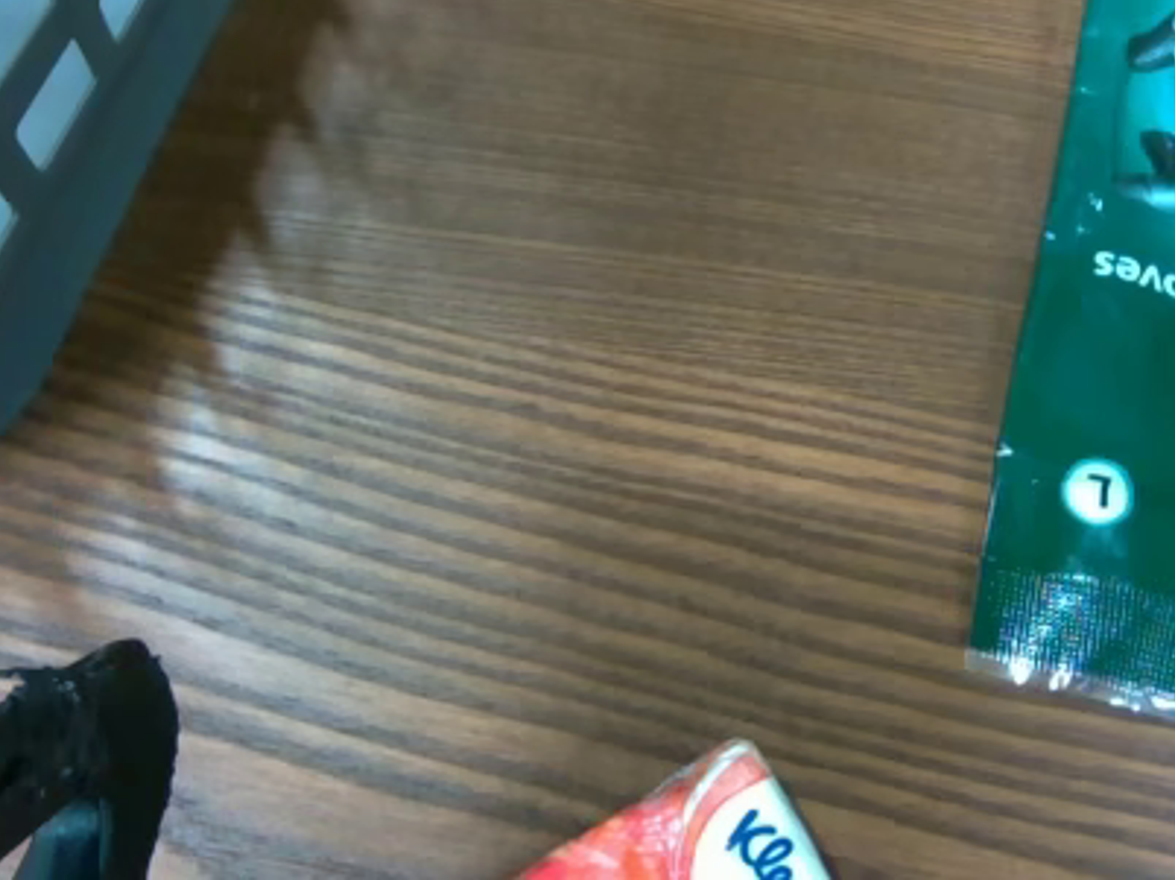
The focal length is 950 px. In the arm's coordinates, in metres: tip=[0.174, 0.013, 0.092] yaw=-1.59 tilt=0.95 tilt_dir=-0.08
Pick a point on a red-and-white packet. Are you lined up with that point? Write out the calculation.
Red-and-white packet: at (717, 831)
Spot straight below the gripper: (656, 775)
Gap right in the image ≈ 0.010 m
Gap up in the image ≈ -0.010 m
Image right, in the arm's axes = (cos(yaw), sin(yaw)) = (cos(-1.59), sin(-1.59)) = (-0.019, -1.000)
Image up, in the arm's axes = (-sin(yaw), cos(yaw)) = (1.000, -0.019)
Move = gap right × image right + gap up × image up = 0.010 × (-0.019, -1.000) + (-0.010) × (1.000, -0.019) = (-0.010, -0.010) m
Target = tip + move = (0.174, 0.013) + (-0.010, -0.010) = (0.164, 0.003) m
Length of the move = √((-0.010)² + (-0.010)²) = 0.014 m
Lined up (within 0.02 m)? 0.014 < 0.02, so yes
